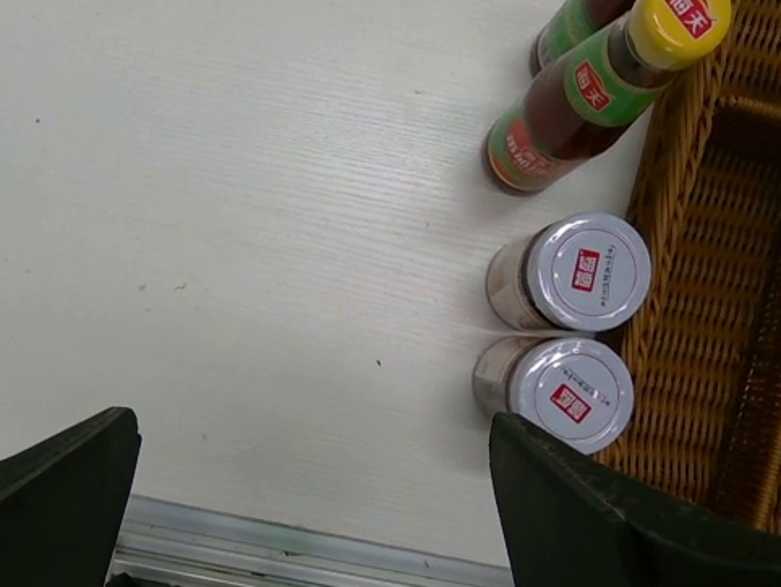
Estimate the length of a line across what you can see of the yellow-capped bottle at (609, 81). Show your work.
Physical span ≈ 4.0 cm
Endpoints: (577, 47), (640, 114)
Span in the image = √((640 − 577)² + (114 − 47)²) = 92 px
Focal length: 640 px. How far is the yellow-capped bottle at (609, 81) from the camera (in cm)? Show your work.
Distance from the camera = focal length × physical span ÷ span in the image = 640 × 4.0 ÷ 92 = 27.8 cm
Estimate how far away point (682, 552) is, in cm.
6.8
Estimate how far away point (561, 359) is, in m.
0.32
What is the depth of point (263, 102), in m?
0.41
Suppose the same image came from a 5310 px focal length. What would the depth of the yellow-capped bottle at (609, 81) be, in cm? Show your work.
Distance from the camera = focal length × physical span ÷ span in the image = 5310 × 4.0 ÷ 92 = 230.9 cm
